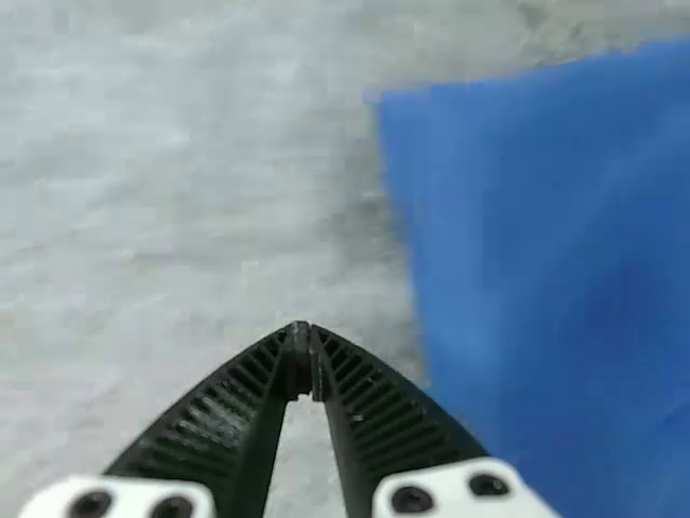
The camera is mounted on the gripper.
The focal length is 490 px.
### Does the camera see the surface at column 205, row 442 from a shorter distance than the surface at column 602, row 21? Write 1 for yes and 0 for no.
1

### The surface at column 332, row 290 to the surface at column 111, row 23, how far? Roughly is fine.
about 10 cm

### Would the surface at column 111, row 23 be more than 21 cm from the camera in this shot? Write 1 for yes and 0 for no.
0

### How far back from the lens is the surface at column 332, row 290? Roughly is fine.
about 15 cm

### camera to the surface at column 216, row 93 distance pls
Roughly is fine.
about 14 cm

